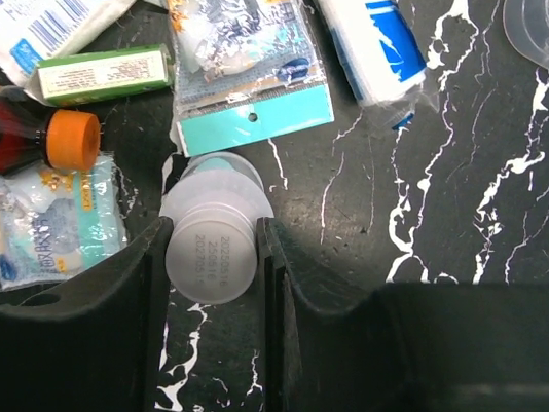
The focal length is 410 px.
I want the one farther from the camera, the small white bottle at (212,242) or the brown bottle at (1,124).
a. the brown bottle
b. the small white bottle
a
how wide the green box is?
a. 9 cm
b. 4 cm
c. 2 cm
c
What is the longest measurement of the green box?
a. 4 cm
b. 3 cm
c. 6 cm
c
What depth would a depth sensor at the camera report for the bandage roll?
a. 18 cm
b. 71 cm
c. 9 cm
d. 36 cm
a
